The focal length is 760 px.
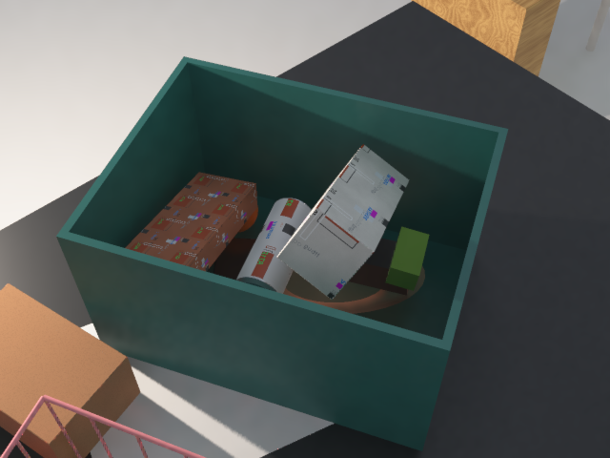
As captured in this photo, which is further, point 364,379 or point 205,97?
point 205,97

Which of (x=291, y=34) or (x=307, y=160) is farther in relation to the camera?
(x=291, y=34)

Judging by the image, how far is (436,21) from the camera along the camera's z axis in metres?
1.343

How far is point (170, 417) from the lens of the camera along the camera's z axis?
87.3 centimetres

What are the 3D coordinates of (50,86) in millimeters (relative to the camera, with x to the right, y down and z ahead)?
(-770, -432, 2307)

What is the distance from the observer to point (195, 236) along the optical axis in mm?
868

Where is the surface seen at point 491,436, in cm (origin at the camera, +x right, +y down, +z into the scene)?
(21.0, 23.3, 85.6)

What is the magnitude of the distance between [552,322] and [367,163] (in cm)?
31.6

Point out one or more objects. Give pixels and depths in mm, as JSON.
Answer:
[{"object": "box", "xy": [345, 223], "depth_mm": 731}]

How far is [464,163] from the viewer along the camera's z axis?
2.958 ft

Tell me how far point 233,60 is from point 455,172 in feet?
5.193

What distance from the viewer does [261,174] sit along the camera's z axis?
41.07 inches

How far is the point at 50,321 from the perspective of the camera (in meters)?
0.858

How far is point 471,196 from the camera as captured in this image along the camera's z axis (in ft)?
3.079

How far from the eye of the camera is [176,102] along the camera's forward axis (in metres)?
0.932

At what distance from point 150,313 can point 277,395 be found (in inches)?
6.83

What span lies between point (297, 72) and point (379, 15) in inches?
53.58

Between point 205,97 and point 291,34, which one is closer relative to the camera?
point 205,97
